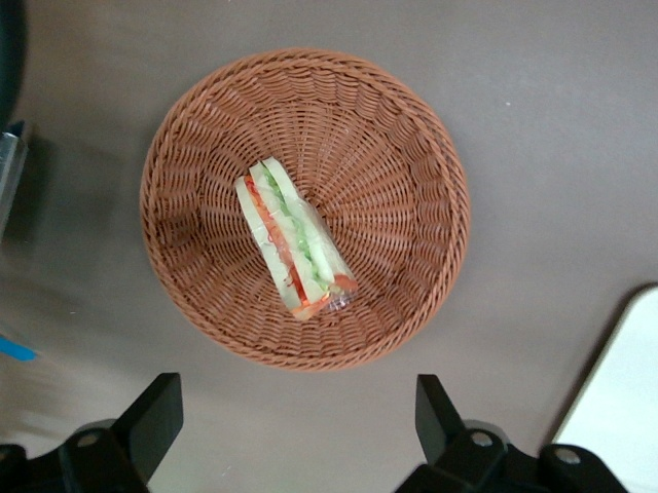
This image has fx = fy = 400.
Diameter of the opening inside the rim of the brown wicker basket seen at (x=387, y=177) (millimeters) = 273
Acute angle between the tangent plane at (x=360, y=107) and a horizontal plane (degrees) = 61
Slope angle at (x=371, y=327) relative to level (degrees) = 61
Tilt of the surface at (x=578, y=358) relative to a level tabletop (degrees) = 0
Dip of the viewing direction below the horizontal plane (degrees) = 72
